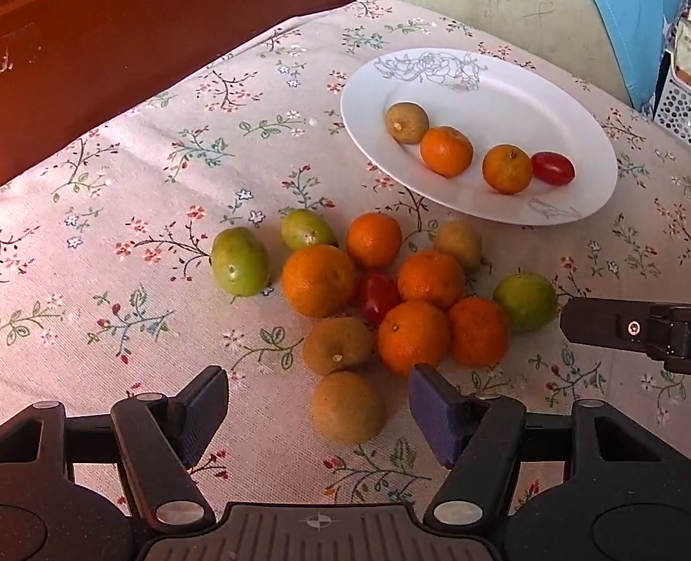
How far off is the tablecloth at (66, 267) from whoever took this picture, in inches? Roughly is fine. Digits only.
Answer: 9
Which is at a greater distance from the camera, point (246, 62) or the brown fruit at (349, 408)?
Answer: point (246, 62)
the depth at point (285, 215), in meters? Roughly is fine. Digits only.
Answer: 0.26
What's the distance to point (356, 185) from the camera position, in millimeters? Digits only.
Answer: 278
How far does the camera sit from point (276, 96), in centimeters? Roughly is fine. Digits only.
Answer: 33
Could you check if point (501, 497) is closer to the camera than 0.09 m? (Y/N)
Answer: Y
